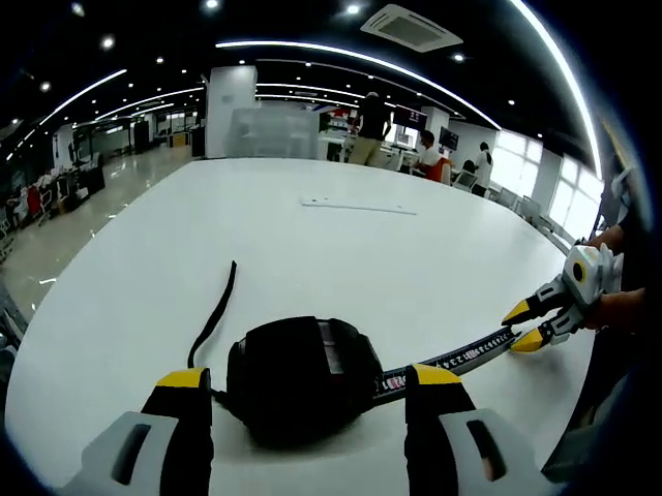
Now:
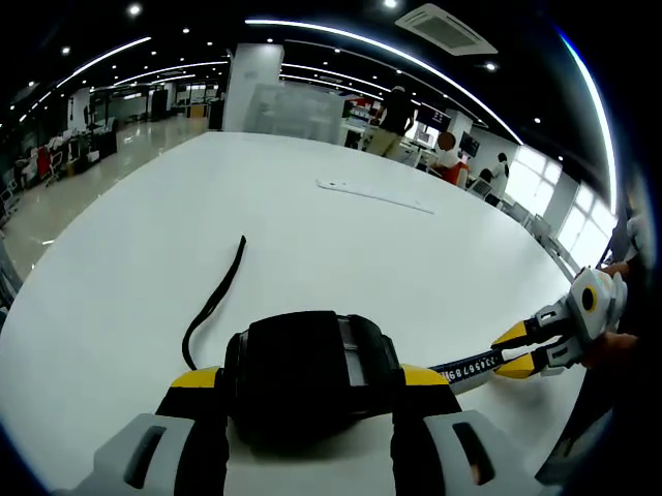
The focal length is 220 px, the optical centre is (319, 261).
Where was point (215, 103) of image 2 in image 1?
[196, 130]
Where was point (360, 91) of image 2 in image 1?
[336, 101]
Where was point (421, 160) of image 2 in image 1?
[404, 162]
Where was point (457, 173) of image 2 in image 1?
[440, 169]
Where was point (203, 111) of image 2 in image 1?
[185, 139]
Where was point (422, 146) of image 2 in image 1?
[403, 147]
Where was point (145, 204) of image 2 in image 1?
[139, 238]
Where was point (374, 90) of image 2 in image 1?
[350, 98]
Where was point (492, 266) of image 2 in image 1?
[483, 255]
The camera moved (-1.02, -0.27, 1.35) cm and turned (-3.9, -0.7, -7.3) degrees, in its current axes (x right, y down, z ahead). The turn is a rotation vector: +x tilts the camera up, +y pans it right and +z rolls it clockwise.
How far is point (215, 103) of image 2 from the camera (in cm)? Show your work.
In image 1: (196, 130)
Lens distortion: too large to triangulate
Estimated depth ≈ 378.7 cm
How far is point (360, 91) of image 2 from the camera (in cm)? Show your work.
In image 1: (336, 101)
Lens distortion: too large to triangulate
Estimated depth ≈ 486.4 cm
